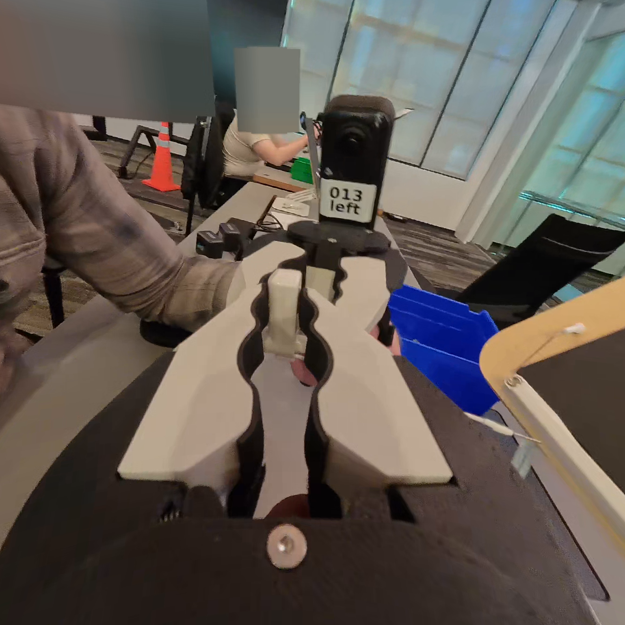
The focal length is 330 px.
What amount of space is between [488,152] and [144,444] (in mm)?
5828

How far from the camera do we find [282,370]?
0.496 meters

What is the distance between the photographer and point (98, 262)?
0.358 m

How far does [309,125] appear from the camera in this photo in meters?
1.450

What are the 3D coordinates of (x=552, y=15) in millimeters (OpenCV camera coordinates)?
(2745, -3434, 4141)

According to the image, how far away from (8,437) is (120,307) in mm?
187

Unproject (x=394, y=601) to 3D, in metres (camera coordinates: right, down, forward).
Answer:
(0.011, 0.039, 0.044)

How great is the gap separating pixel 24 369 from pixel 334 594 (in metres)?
0.469

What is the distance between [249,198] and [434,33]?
14.309 feet

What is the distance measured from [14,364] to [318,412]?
458 millimetres

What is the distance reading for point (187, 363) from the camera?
87mm

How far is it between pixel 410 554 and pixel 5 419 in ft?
1.390

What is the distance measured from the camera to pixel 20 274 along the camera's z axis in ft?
0.923

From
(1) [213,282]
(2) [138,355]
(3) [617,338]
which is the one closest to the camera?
(3) [617,338]

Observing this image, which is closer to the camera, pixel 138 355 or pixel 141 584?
pixel 141 584

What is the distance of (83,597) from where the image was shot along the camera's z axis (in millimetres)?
41

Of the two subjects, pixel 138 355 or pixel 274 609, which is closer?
pixel 274 609

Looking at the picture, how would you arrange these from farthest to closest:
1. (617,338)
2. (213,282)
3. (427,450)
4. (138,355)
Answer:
(138,355)
(213,282)
(617,338)
(427,450)

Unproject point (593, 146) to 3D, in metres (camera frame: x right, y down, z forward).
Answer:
(3.677, -2.185, 4.722)

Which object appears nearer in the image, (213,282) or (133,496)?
(133,496)

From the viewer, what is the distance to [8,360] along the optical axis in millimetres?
324

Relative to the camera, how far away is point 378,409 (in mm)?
78

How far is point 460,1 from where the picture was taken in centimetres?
410.7
